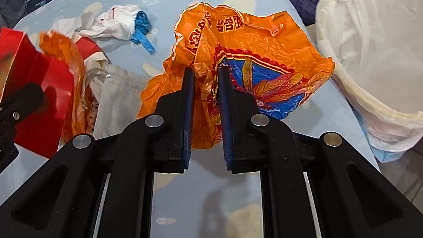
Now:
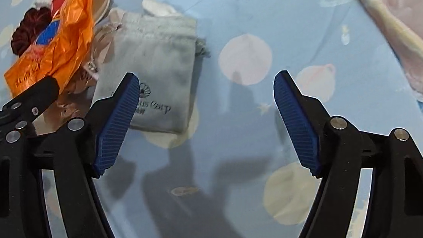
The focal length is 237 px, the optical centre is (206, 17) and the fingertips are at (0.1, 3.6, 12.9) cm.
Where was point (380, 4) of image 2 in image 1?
[342, 71]
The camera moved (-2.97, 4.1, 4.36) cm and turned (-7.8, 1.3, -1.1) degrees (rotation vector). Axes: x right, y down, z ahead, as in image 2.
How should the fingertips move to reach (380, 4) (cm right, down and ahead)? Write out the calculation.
Same point in image 1: (342, 71)
Lens distortion: too large to triangulate
Depth ≈ 18.1 cm
Right of the camera ≈ 16.6 cm
Down from the camera ≈ -1.2 cm
From the fingertips = (right, down, depth) - fingertips = (16.6, -1.2, 18.1) - (0.1, 3.6, 12.9) = (16.5, -4.8, 5.2) cm
Between the fingers? no
